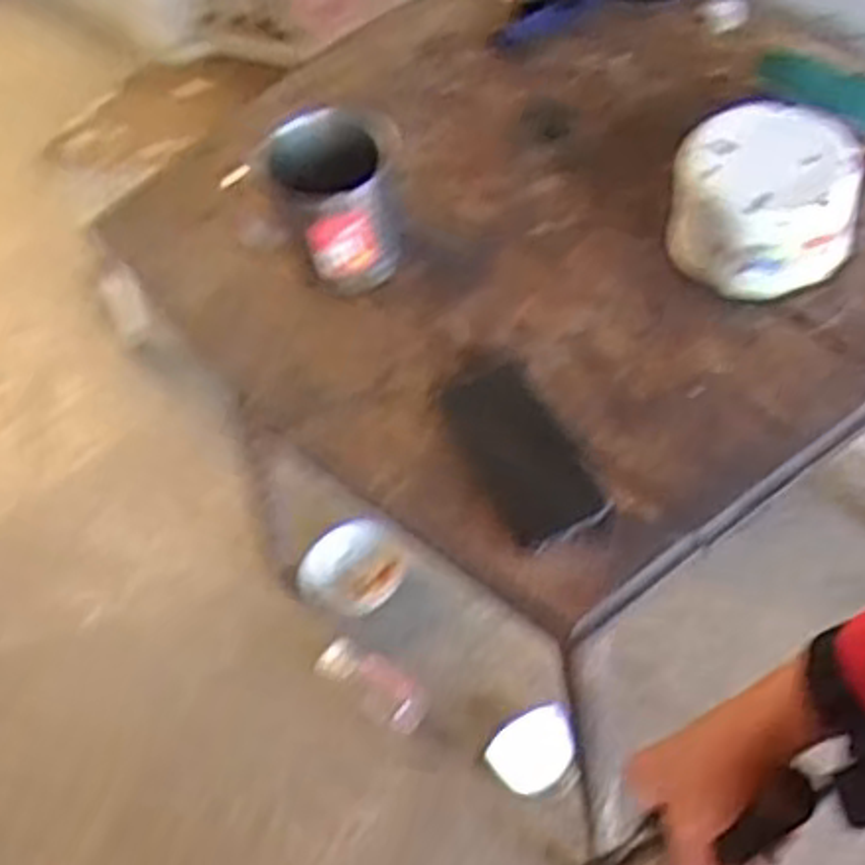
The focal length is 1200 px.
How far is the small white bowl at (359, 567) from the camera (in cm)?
158.8
